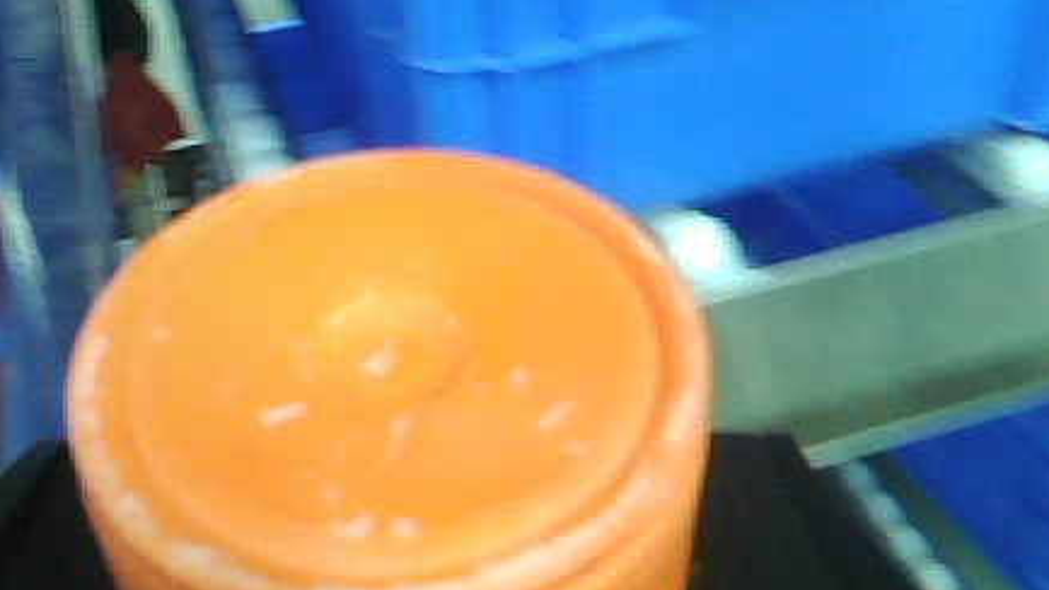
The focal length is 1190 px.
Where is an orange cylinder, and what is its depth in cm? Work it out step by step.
Position in the image: (390, 373)
Opposite edges: (78, 478), (704, 478)
Size in pixels = 704 - 78 = 626 px
Physical size ≈ 4.4 cm
Distance from the camera = focal length × physical size / size in pixels = 1190 × 4.4 / 626 = 8.4 cm
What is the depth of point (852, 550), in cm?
8.5
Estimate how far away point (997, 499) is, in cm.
83.7
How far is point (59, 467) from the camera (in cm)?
10.1
